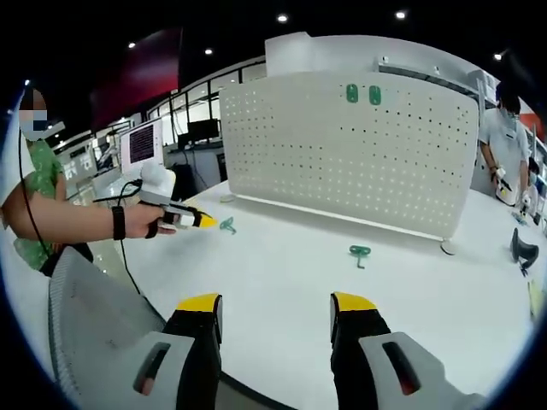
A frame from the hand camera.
Operator: What distance separates pixel (143, 317) from the camera, in centimeters? Just the number.
Robot: 20.8
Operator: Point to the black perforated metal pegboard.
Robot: Black perforated metal pegboard not visible.
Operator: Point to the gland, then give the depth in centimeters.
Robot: Not found.
Operator: Need to know the nearer one: pixel (297, 361) or pixel (202, 310).
Robot: pixel (202, 310)
Operator: Give me the depth of the pegboard @ (342, 162). (Unit: centimeters) Just the number.
Robot: 39.4
